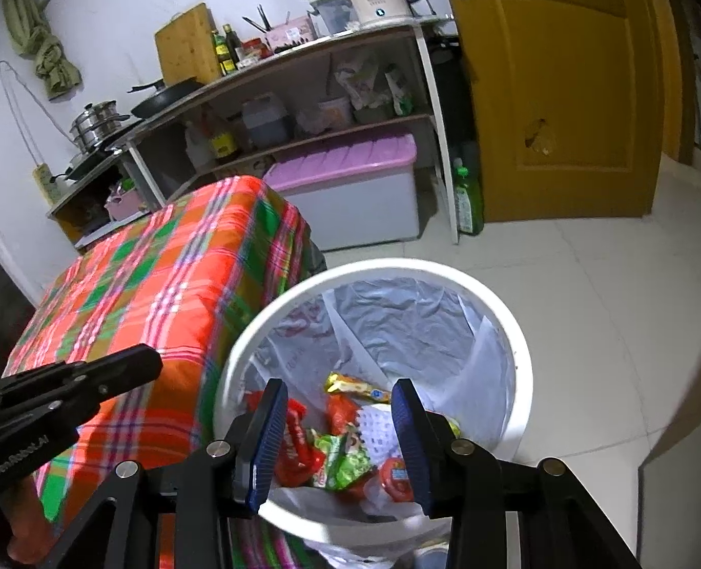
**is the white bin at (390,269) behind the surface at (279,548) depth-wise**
Yes

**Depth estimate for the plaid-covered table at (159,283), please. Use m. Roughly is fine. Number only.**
0.31

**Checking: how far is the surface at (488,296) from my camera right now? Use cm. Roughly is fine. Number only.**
23

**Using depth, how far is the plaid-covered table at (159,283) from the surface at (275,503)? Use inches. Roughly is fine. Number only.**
10

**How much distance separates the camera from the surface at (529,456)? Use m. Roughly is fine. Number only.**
0.51

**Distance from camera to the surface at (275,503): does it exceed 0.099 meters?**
Yes

